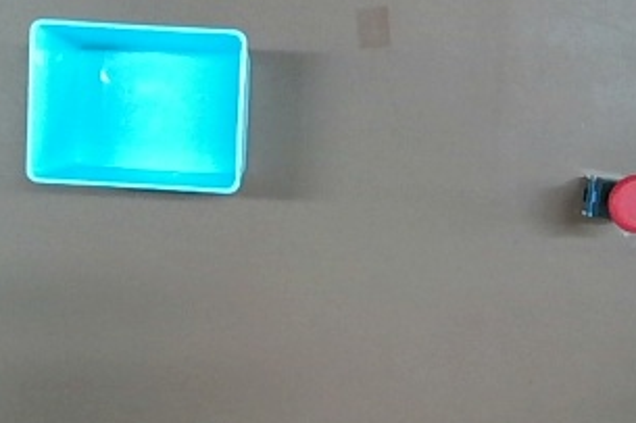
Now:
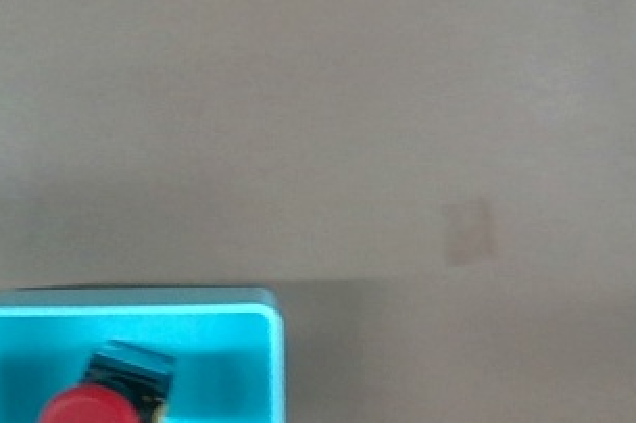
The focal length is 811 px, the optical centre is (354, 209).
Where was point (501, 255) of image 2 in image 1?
[393, 43]
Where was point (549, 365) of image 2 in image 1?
[420, 117]
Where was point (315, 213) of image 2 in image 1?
[278, 7]
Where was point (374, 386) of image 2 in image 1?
[307, 121]
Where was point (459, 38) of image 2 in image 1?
out of view
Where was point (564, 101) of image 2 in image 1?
out of view
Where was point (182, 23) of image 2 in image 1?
out of view
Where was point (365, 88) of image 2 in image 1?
out of view
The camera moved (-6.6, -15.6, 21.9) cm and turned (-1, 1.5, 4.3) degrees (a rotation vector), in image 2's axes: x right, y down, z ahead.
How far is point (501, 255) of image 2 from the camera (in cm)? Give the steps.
Same point in image 1: (393, 43)
Lens distortion: small
Without the rotation = (393, 43) rotated by (1, -1.5, -4.3) degrees = (359, 27)
Parallax in y = 27 - 255 = -228 px
Pixels from centre = 27 - 209 = -182 px
Depth = (focal length · move down - pixels from centre · move ahead) / parallax = (811 · (-15.6) - (-182) · 21.9) / (-228) = (-12651.6 - (-3985.8)) / (-228) = -8665.8 / (-228) = 38.0 cm
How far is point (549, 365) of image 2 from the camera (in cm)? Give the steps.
Same point in image 1: (420, 117)
Lens distortion: small
Without the rotation = (420, 117) rotated by (1, -1.5, -4.3) degrees = (391, 99)
Parallax in y = 99 - 365 = -266 px
Pixels from centre = 99 - 209 = -110 px
Depth = (focal length · move down - pixels from centre · move ahead) / parallax = (811 · (-15.6) - (-110) · 21.9) / (-266) = (-12651.6 - (-2409)) / (-266) = -10242.6 / (-266) = 38.5 cm
